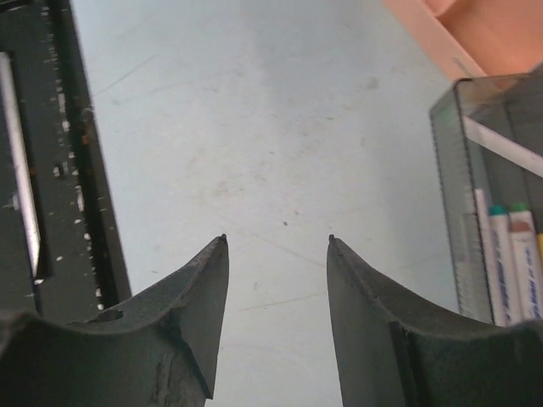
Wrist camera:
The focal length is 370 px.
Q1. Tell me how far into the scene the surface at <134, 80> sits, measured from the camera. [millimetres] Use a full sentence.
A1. The camera sees the surface at <134, 80> at a depth of 361 millimetres.

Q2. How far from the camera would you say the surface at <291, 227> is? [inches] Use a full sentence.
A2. The z-distance from the camera to the surface at <291, 227> is 13.2 inches.

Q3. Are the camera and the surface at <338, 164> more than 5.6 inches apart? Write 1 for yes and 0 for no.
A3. 1

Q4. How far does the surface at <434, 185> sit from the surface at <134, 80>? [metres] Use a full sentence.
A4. The actual distance between the surface at <134, 80> and the surface at <434, 185> is close to 0.303 metres.

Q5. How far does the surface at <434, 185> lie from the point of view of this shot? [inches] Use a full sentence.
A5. The estimated depth of the surface at <434, 185> from the camera is 12.9 inches.

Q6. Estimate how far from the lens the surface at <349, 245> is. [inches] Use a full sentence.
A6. Seen from the camera, the surface at <349, 245> lies at a depth of 12.9 inches.

